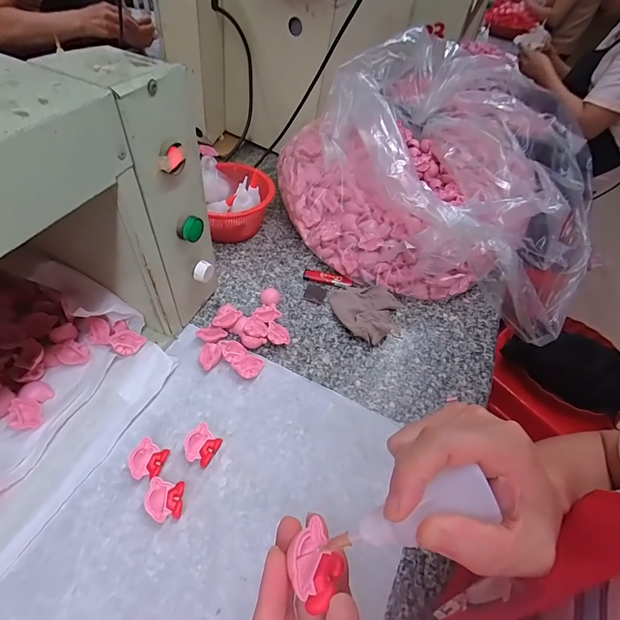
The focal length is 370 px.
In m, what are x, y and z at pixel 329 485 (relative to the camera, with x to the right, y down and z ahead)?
(0.020, 0.180, 0.374)

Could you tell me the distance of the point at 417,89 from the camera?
2.644ft

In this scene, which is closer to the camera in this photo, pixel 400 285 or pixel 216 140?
pixel 400 285

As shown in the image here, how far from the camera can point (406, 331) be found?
20.36 inches

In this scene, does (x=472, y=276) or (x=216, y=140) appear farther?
(x=216, y=140)

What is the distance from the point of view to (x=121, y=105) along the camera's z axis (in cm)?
26.7

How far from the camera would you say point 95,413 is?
387 millimetres

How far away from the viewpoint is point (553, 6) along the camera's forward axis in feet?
6.383

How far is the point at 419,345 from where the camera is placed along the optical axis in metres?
0.503

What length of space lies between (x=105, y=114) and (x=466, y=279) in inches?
19.18

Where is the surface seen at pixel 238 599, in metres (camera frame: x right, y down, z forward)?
(-0.060, 0.245, 0.309)

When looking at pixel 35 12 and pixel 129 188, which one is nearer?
pixel 129 188

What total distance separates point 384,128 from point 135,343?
43.1 cm

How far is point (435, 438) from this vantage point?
0.569ft

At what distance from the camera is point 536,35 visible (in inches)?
45.14

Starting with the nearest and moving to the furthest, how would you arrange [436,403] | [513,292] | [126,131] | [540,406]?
1. [126,131]
2. [436,403]
3. [513,292]
4. [540,406]

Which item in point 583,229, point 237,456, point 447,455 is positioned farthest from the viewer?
point 583,229

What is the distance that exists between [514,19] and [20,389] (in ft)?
7.715

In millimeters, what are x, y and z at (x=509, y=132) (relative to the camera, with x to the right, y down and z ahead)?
(379, -336, 693)

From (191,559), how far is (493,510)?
27.7cm

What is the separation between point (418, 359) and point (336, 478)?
7.64 inches

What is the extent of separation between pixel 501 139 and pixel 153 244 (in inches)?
25.20

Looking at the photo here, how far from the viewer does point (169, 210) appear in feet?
1.186
